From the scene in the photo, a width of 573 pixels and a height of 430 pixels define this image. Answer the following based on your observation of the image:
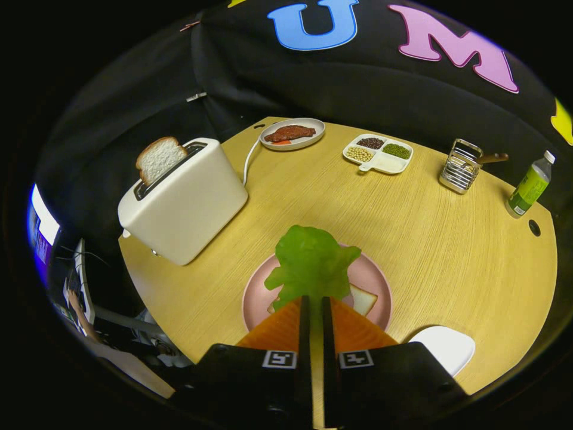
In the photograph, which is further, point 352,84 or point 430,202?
point 352,84

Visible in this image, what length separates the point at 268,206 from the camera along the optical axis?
0.386m

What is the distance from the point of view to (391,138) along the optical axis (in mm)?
481

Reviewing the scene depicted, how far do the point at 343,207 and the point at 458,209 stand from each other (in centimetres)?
23.8

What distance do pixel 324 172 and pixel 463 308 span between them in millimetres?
408

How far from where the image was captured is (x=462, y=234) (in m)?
0.238

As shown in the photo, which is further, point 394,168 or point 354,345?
point 394,168

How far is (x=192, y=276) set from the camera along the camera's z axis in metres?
0.317

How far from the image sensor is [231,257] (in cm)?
32.4

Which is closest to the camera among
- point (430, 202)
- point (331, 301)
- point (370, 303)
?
point (331, 301)

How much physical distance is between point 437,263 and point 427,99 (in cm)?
50.7

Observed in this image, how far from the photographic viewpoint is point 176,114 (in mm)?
711

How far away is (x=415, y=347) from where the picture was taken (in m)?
0.050

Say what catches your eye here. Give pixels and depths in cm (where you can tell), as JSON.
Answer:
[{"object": "metal utensil holder", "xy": [460, 165], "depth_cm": 26.2}, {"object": "white tray", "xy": [446, 347], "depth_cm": 13.0}, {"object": "pink plate", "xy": [376, 280], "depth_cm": 22.5}, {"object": "round wooden table", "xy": [456, 251], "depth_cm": 22.5}, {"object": "leafy greens", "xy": [311, 263]}, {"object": "white toaster", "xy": [185, 200], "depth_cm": 28.2}]

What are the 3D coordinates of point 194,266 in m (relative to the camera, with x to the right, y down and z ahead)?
(-0.178, 0.107, 0.330)

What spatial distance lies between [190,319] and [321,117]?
789mm

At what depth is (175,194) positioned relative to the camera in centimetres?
26.3

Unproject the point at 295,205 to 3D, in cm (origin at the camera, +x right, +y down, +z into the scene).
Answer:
(1.6, -2.0, 37.2)
